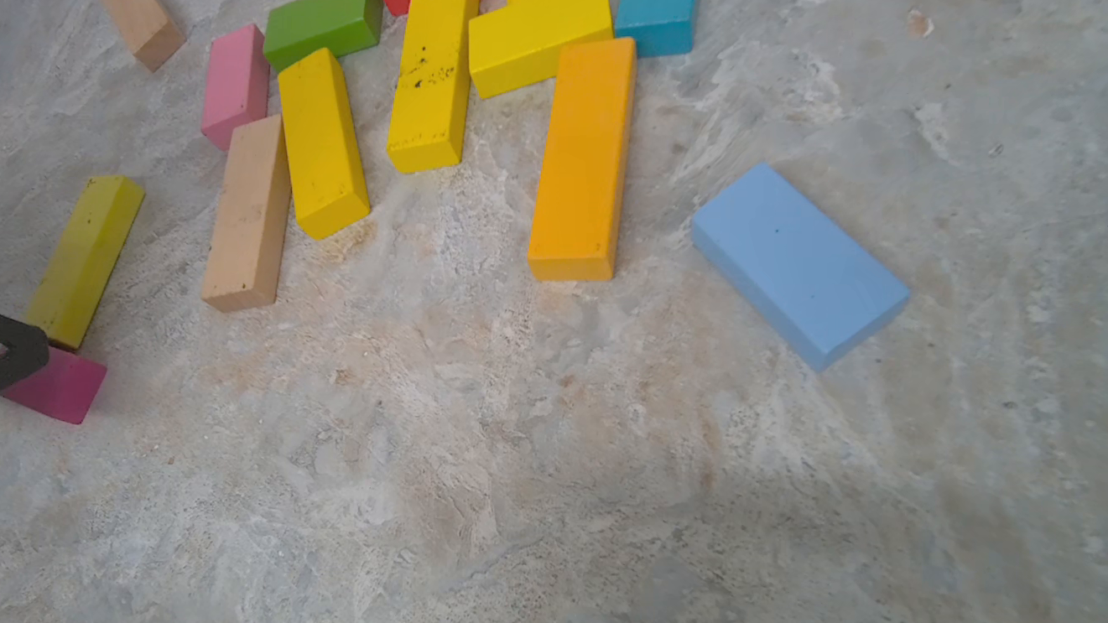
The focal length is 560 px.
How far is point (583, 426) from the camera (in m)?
0.193
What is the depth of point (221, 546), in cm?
22.6
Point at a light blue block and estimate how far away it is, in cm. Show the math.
Pixel: (826, 293)
Opposite edges: (723, 191), (867, 336)
Apparent size = sqrt((867 - 723)**2 + (336 - 191)**2) = 204 px
Real size ~ 6.1 cm
Depth = focal length * real size / apparent size = 560 * 6.1 / 204 = 16.7 cm
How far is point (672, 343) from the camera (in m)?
0.192
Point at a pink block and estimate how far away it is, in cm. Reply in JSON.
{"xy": [239, 73], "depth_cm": 30.1}
